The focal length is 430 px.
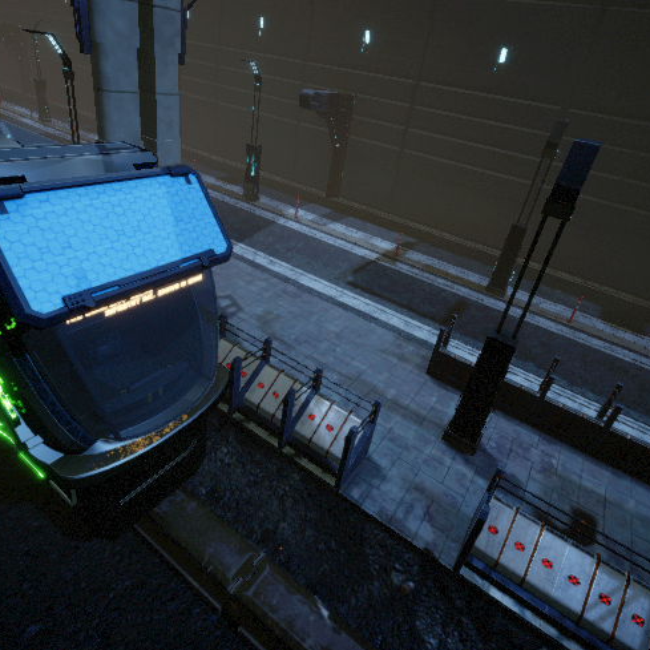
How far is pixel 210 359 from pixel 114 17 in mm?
7702

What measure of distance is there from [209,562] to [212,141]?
2446 centimetres

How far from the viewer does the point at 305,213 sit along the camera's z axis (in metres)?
18.7

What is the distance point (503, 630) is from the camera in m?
6.14

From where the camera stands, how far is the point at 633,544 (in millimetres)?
7232

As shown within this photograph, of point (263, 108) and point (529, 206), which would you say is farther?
point (263, 108)

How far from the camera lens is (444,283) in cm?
1460

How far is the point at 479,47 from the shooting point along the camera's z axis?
1574 centimetres

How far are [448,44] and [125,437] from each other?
60.5 ft

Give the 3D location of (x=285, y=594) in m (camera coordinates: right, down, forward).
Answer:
(-0.54, 3.64, 6.17)

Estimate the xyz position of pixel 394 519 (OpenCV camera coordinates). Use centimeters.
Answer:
(108, 299, 695)

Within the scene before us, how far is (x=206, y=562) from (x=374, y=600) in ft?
8.28

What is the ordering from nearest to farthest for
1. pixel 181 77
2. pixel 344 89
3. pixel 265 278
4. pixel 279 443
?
1. pixel 279 443
2. pixel 265 278
3. pixel 344 89
4. pixel 181 77

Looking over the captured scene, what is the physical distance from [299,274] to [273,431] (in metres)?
6.70

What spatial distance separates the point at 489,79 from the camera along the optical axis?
52.5 feet

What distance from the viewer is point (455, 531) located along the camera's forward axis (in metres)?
6.94

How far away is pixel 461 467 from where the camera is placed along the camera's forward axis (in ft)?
26.3

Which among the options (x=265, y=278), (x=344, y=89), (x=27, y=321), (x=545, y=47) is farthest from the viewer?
(x=344, y=89)

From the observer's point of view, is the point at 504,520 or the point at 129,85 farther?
the point at 129,85

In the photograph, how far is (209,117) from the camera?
24.6m

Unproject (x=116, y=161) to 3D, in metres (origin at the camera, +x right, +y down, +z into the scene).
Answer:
(-2.51, -1.98, 4.97)

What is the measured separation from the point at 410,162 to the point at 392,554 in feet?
54.2
